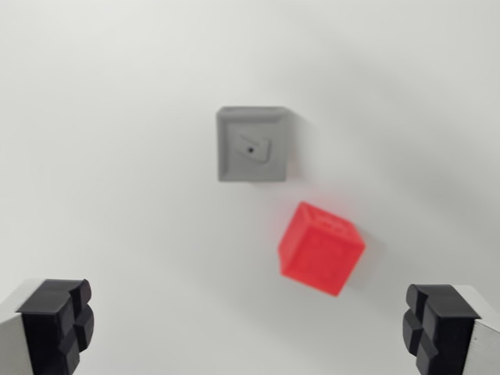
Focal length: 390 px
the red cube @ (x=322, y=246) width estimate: 0.069 metres
